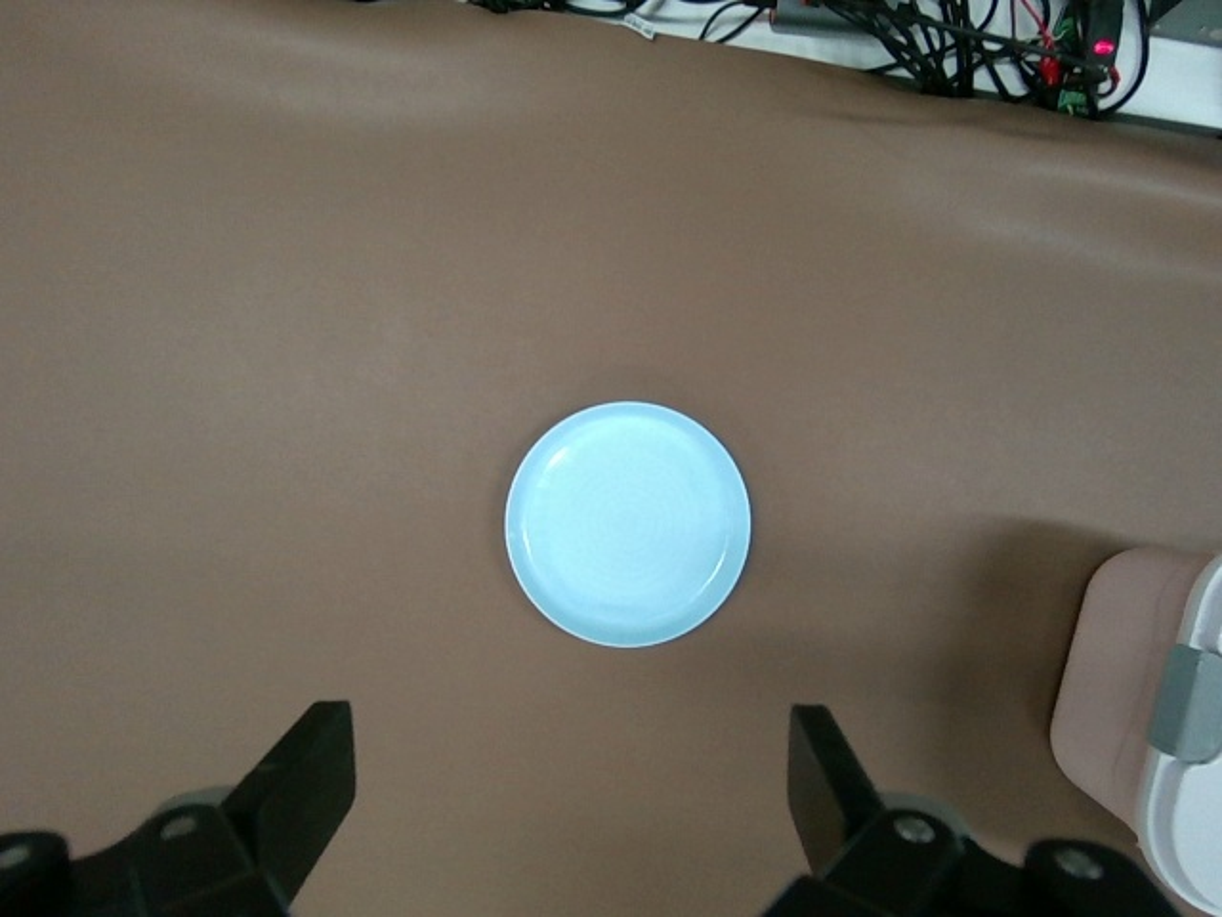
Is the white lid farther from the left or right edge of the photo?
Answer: left
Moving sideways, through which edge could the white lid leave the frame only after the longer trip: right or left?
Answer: left
